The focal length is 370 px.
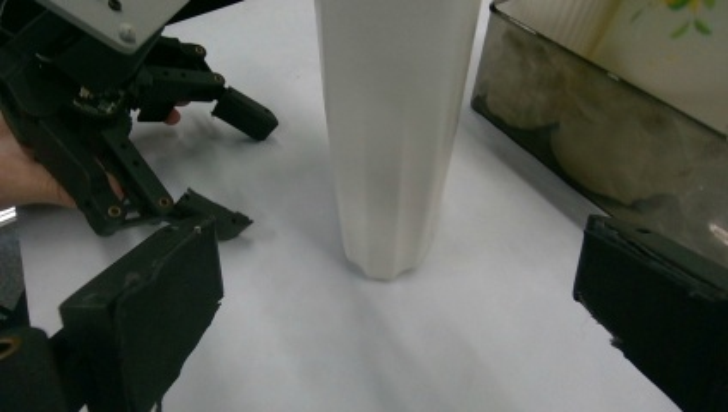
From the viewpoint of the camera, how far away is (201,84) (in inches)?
9.16

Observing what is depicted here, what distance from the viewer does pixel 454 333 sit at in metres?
0.187

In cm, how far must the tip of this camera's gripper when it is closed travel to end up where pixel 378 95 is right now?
4.2

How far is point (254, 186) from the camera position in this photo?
249 millimetres

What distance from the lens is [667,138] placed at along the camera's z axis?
172 mm

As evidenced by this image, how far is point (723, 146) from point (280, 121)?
0.830 feet

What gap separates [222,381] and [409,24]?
175 mm

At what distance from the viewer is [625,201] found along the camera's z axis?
0.680ft

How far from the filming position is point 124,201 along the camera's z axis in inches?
7.37

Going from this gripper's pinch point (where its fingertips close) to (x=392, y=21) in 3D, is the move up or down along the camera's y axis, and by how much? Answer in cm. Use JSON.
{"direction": "up", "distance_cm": 5.6}

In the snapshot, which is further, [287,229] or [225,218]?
[287,229]

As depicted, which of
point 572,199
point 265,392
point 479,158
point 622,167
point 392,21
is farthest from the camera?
point 479,158

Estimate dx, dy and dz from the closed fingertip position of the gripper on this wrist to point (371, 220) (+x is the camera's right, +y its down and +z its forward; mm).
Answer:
(-5, 0, 55)

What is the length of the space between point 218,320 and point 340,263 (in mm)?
71

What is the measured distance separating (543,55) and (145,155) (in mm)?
271

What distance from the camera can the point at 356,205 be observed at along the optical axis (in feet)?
0.535

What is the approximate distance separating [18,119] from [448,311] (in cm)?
22.0

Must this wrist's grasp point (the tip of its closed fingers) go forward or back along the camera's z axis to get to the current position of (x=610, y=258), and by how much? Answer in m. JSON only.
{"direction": "back", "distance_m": 0.037}

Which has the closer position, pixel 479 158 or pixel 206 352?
pixel 206 352

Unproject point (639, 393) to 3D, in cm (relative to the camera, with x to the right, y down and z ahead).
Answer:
(12.5, 8.6, 16.8)

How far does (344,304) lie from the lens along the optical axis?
199 mm

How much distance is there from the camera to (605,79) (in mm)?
184

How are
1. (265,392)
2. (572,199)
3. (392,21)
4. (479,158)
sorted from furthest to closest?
(479,158), (572,199), (265,392), (392,21)

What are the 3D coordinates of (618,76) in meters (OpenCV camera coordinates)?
(0.124, -0.063, 0.179)

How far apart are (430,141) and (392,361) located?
11.0cm

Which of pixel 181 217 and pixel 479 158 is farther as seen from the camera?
pixel 479 158

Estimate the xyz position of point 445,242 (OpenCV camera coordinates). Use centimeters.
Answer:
(4.8, 2.2, 21.8)
